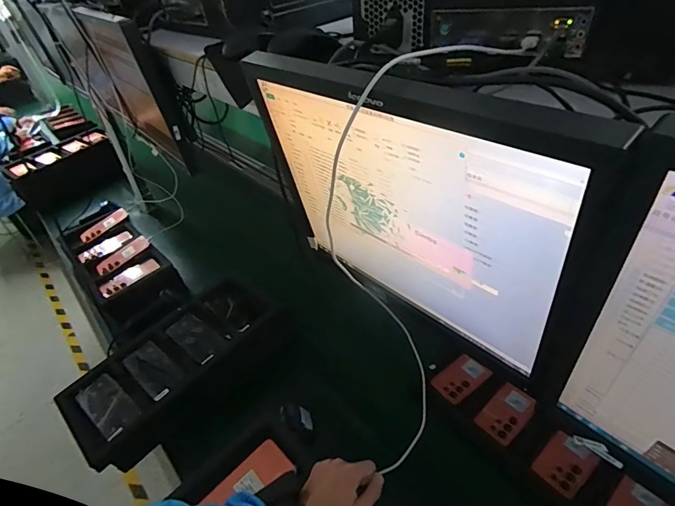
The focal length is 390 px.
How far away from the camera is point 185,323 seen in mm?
942

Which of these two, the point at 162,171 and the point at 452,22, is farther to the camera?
the point at 162,171

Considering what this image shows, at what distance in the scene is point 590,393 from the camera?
33.8 cm

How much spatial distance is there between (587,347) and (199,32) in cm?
88.5

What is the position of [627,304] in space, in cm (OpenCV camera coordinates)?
(19.4, 3.5, 26.1)

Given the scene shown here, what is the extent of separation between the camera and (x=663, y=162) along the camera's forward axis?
7.66 inches

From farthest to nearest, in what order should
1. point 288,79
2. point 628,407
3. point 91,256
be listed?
point 91,256
point 288,79
point 628,407

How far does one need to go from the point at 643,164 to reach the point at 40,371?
229.0cm

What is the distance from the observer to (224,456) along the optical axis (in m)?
0.60

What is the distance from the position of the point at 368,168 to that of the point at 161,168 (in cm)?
139.5

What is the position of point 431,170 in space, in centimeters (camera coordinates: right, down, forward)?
(7.7, -6.7, 31.6)

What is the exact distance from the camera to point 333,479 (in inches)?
20.07

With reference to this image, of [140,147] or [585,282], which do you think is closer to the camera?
[585,282]

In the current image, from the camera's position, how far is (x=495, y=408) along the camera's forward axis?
79.9 centimetres

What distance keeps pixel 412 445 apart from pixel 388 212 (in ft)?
1.21

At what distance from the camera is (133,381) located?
2.771ft

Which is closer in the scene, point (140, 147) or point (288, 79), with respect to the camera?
point (288, 79)

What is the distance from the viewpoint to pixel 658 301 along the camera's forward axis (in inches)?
9.52

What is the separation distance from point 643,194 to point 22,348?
2.49m

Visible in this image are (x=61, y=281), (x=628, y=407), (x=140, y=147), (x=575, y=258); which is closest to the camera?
(x=575, y=258)

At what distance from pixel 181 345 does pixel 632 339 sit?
0.85m

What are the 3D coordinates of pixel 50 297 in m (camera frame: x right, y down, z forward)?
(-1.628, 0.254, 2.210)

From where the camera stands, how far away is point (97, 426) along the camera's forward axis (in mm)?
775
